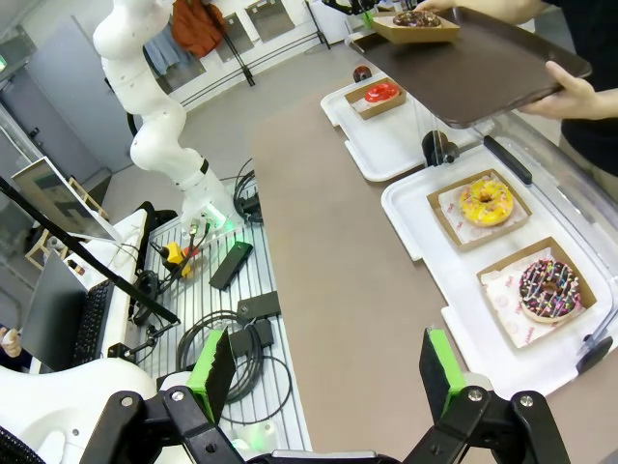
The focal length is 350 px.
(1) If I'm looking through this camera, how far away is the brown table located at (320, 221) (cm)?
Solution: 70.8 centimetres
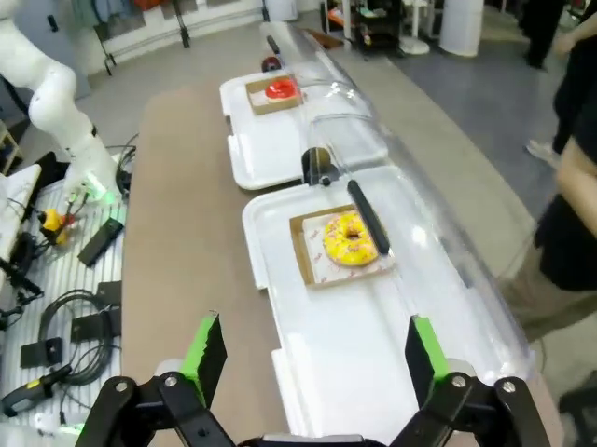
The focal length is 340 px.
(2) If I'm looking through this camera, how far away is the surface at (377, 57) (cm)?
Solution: 279.8 centimetres
